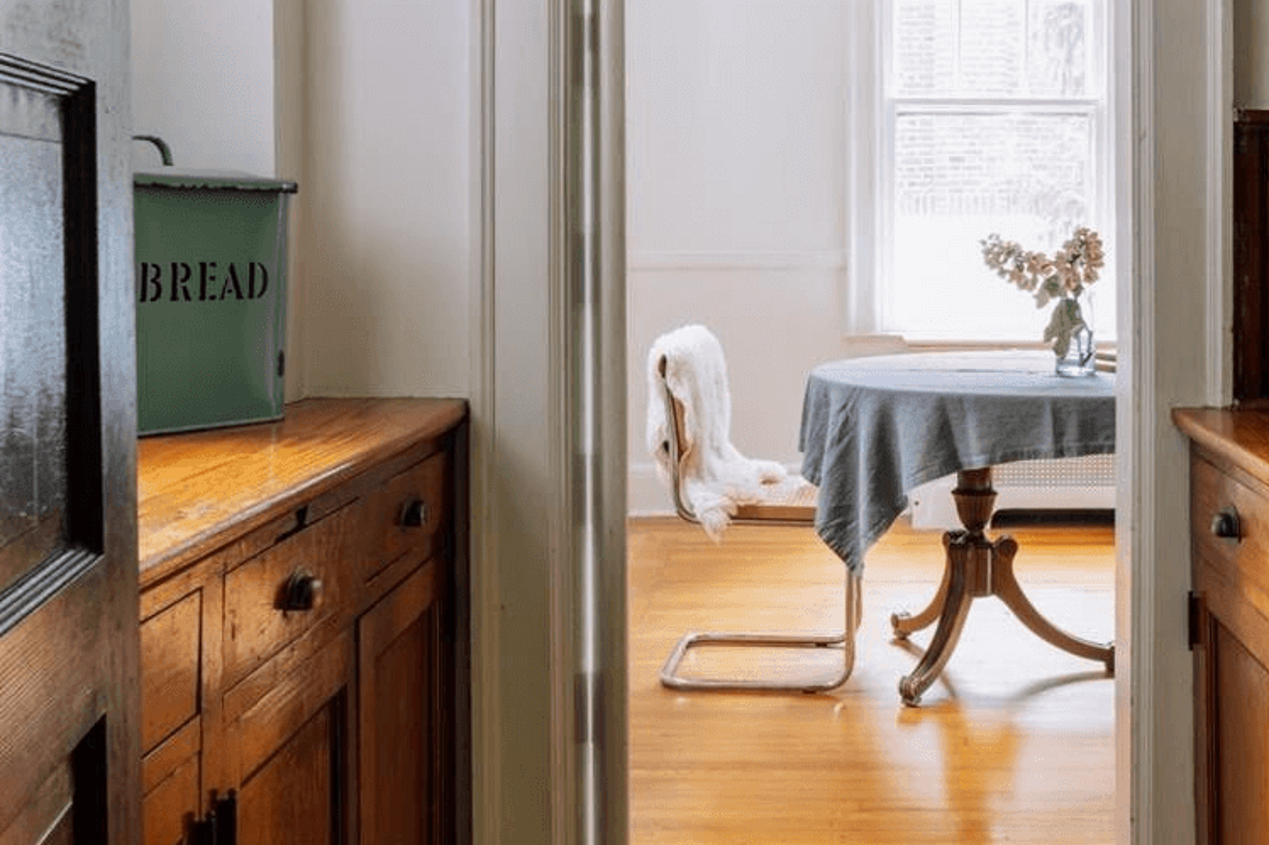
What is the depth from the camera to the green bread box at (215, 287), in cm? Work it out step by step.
Edges: (213, 175), (213, 426)
Physical span across the line of sight ≈ 30.2 cm
Span in pixels = 426 - 175 = 251 px
Focal length ≈ 1600 px
Distance from the camera = focal length × physical span / span in pixels = 1600 × 30.2 / 251 = 192.5 cm
